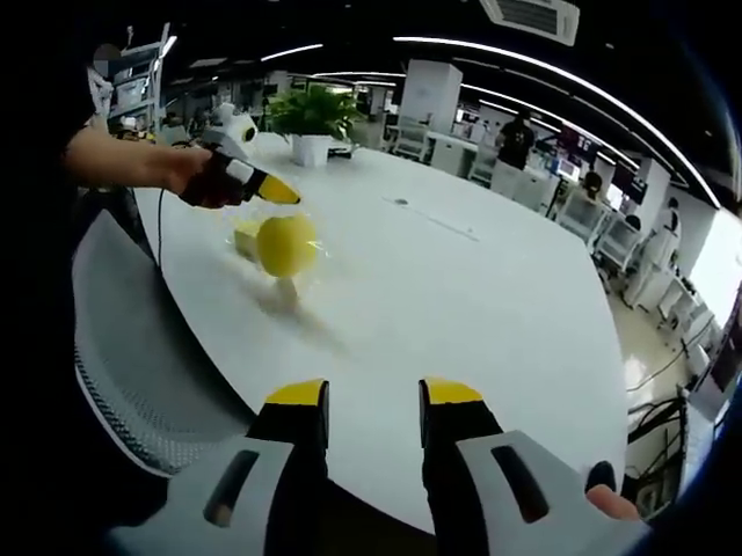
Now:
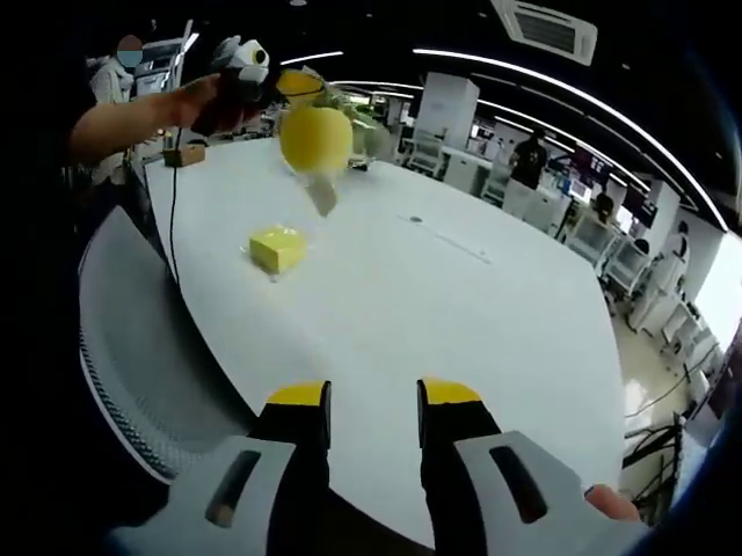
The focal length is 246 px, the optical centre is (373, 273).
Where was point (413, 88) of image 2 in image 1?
[395, 76]
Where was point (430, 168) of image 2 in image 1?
[416, 153]
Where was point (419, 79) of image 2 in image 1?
[401, 66]
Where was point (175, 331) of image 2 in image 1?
[166, 329]
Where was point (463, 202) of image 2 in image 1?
[450, 184]
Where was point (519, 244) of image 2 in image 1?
[509, 223]
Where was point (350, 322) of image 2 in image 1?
[340, 307]
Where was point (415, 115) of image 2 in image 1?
[399, 102]
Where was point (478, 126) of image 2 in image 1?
[462, 110]
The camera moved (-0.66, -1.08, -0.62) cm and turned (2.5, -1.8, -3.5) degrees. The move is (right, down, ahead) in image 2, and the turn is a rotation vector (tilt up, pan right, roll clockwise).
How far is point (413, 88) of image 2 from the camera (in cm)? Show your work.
Same point in image 1: (395, 76)
Lens distortion: too large to triangulate
Estimated depth ~ 454.3 cm
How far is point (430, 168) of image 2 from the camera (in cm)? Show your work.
Same point in image 1: (416, 153)
Lens distortion: too large to triangulate
Estimated depth ~ 314.9 cm
